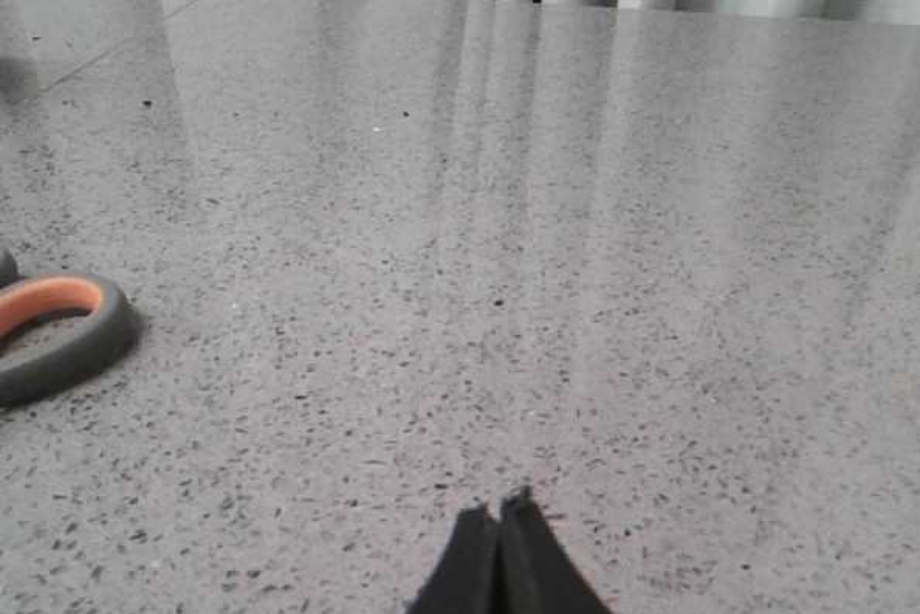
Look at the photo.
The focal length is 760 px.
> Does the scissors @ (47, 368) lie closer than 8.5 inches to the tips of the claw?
Yep
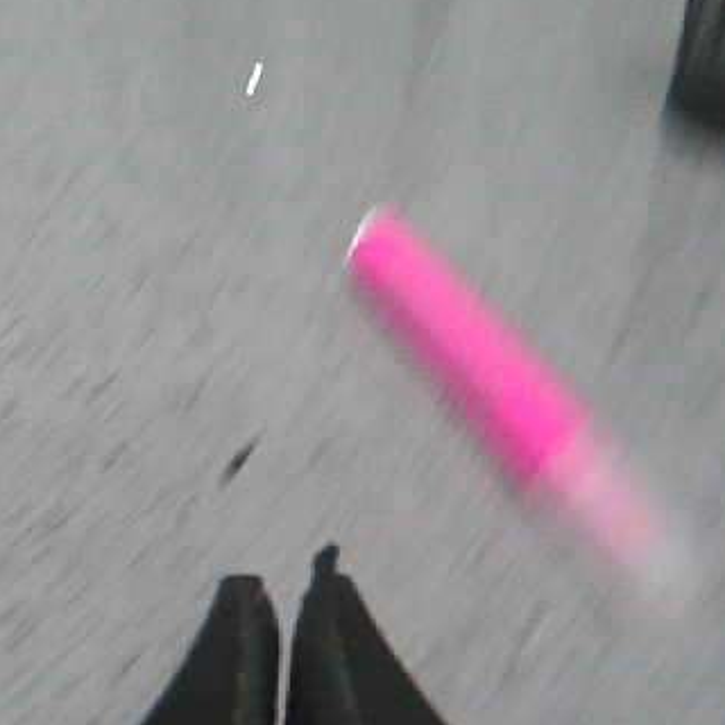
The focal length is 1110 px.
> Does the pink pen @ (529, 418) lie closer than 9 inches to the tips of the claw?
Yep
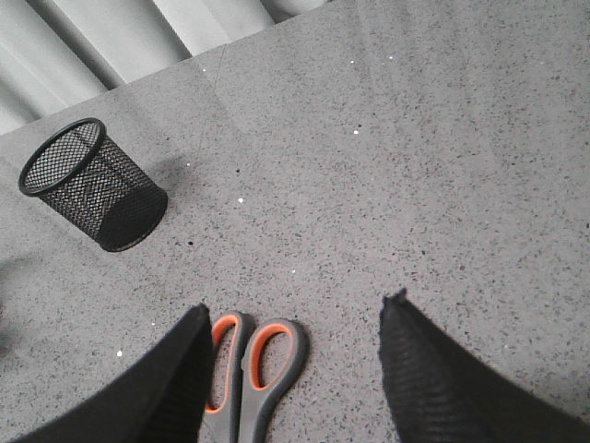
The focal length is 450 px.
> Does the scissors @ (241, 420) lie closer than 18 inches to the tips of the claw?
Yep
